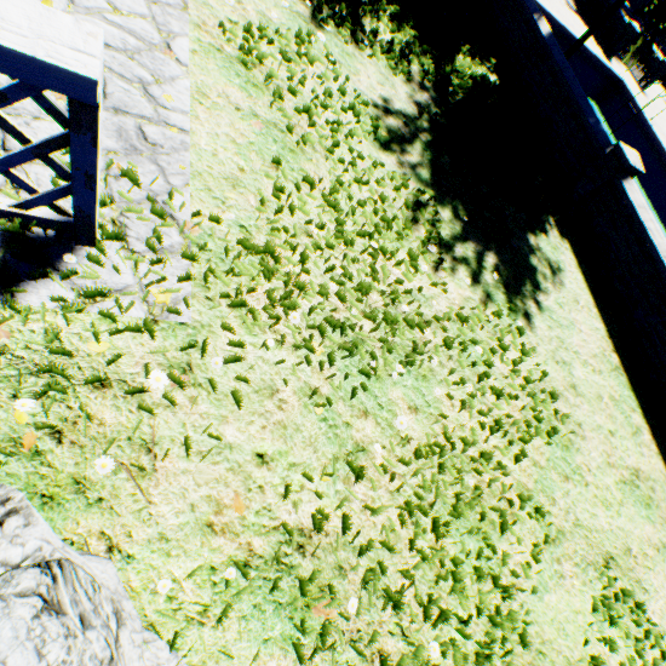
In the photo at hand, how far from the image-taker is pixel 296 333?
104 inches

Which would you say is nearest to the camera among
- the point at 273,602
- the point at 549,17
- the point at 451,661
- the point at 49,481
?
the point at 49,481

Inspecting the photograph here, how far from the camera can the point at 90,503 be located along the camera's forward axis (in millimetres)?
1700

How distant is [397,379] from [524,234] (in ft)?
11.3

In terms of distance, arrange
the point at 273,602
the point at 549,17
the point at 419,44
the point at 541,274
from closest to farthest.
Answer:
the point at 273,602 < the point at 541,274 < the point at 419,44 < the point at 549,17

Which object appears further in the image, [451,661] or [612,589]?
[612,589]

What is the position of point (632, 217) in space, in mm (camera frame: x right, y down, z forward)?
(4282, -1638, 5535)

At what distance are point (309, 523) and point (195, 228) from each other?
1976 mm

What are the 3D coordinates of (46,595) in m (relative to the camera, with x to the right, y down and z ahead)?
(-0.91, 0.84, 1.21)

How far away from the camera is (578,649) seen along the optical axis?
8.71ft

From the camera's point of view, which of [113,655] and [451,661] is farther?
[451,661]

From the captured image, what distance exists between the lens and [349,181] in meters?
3.64

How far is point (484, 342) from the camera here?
3.68 meters

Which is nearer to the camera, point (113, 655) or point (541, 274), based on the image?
point (113, 655)

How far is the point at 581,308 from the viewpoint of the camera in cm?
509

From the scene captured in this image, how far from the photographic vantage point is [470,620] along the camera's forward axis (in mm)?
2341

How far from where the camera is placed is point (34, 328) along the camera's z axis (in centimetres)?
190

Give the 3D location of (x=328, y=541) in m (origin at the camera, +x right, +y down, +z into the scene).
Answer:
(-0.02, 1.18, 2.13)

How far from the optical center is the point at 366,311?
297 cm

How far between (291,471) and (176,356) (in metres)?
0.92

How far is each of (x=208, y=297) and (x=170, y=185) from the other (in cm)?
84

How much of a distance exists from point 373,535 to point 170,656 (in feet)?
3.86

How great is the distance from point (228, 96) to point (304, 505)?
3241mm
